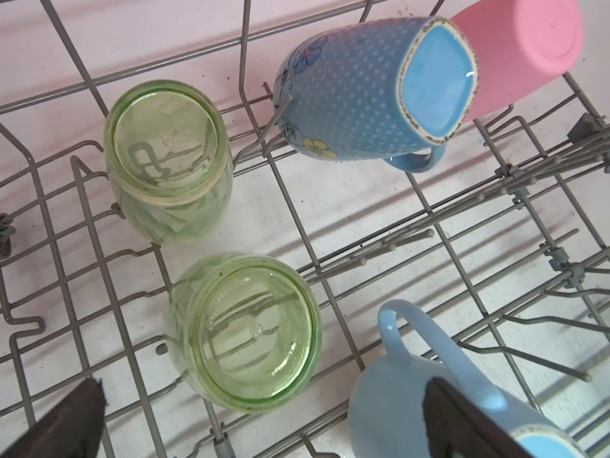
Please tell me the depth of the pink tumbler near (522, 27) as seen from the camera. In inches, please. A rough figure will do.
=> 8
How far into the scene is the light blue mug near (377, 84), counting from the camera, in inches? A rough figure will do.
=> 6
How long is the light blue mug near (377, 84) please, in inches? A rough figure will do.
=> 5
